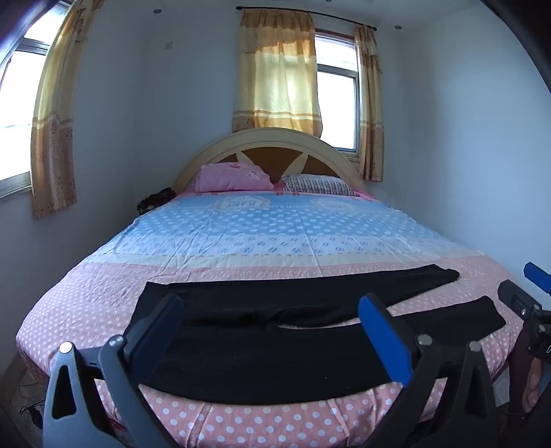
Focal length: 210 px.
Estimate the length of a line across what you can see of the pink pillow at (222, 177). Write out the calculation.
Real size ≈ 60.4 cm
Endpoints: (193, 178), (269, 176)
Size in the image = √((269 - 193)² + (178 - 176)²) = 76 px
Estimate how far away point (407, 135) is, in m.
1.810
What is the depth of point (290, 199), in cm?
135.5
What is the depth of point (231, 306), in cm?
38.9
